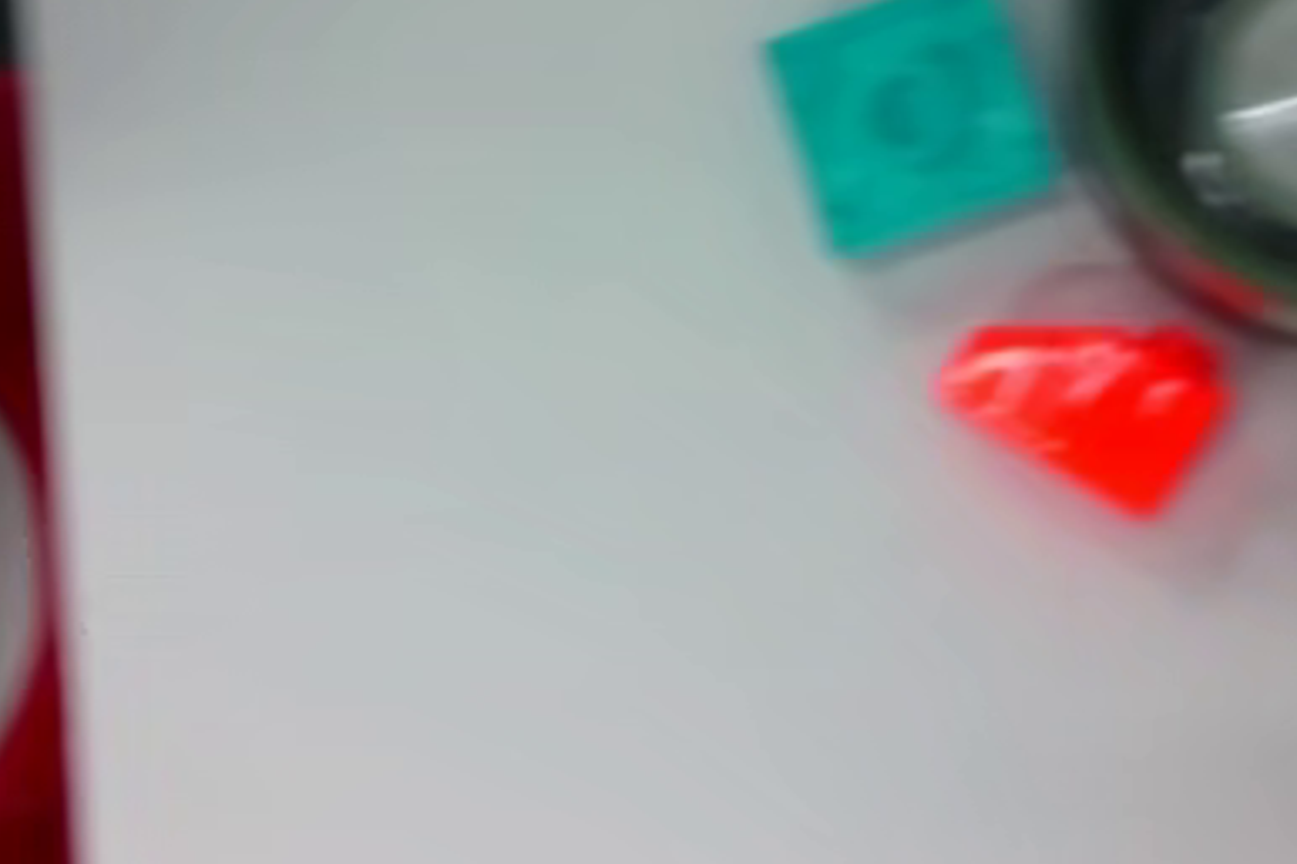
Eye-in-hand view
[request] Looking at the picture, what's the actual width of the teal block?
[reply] About 3.3 cm, judging by the image.
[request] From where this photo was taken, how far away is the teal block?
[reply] Roughly 28.0 cm.
